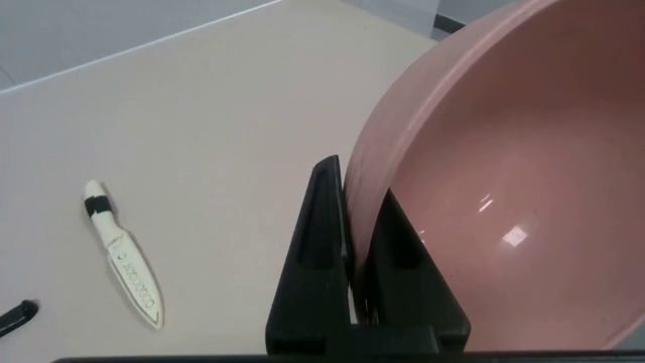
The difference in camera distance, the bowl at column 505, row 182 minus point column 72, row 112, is -33.4 cm.
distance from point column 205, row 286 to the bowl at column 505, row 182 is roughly 26.6 cm
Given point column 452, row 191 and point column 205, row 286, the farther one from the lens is point column 205, row 286.
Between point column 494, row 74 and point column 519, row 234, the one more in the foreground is point column 494, row 74.
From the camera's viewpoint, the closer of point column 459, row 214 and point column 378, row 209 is point column 378, row 209.
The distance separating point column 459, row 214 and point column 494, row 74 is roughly 6.2 cm.
